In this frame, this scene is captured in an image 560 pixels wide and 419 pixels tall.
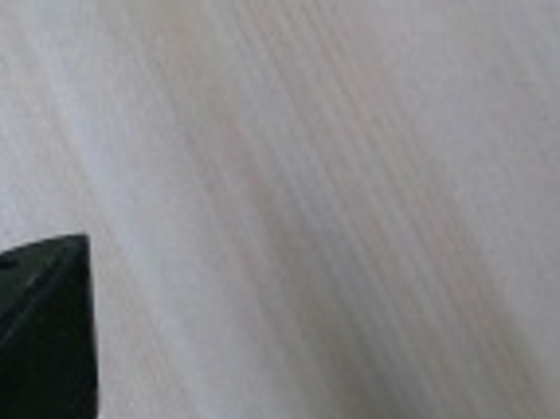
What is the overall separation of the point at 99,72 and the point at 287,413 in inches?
2.83

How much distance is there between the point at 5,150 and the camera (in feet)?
0.532

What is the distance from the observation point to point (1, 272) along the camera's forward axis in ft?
0.291

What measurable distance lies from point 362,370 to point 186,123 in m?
0.055

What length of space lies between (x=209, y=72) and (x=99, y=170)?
0.027 m

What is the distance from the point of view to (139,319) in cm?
15.5

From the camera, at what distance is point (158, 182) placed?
6.24 inches

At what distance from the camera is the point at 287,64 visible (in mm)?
159

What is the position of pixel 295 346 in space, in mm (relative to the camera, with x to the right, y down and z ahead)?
(3, 24, 152)

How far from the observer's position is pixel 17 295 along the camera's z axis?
0.272 ft

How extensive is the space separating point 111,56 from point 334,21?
0.042 metres

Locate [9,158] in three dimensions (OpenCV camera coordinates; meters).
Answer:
(-0.050, -0.009, 0.162)

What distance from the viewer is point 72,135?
161 millimetres

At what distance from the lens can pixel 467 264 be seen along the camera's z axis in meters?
0.151

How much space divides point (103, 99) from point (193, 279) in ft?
0.125

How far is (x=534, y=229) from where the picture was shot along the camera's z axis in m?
0.150

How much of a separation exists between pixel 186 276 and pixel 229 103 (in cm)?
3.3

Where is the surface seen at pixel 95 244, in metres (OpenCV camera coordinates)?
(-0.033, 0.006, 0.158)
